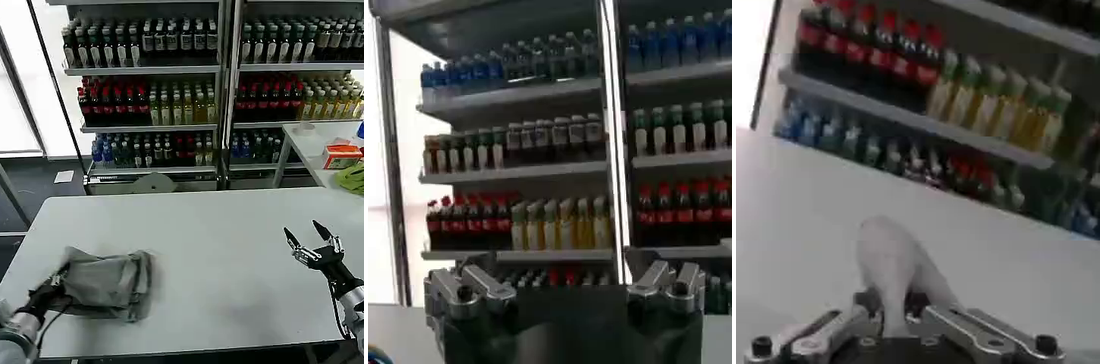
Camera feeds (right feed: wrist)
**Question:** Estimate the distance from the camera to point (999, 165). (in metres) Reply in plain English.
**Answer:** From the look of it, point (999, 165) is 1.57 m from the camera.

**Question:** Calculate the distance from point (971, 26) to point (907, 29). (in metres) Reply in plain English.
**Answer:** Point (971, 26) and point (907, 29) sit about 0.39 m from each other.

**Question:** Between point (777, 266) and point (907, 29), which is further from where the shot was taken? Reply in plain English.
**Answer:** In terms of distance to the camera, between point (907, 29) and point (777, 266) the larger belongs to point (907, 29).

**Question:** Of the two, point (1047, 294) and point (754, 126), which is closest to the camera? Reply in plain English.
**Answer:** Between point (754, 126) and point (1047, 294), the nearer to the camera turns out to be point (1047, 294).

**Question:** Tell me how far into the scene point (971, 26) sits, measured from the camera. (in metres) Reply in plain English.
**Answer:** Point (971, 26) is at a depth of 1.59 m.

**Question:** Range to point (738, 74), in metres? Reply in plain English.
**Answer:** The z-distance from the camera to point (738, 74) is 1.85 m.

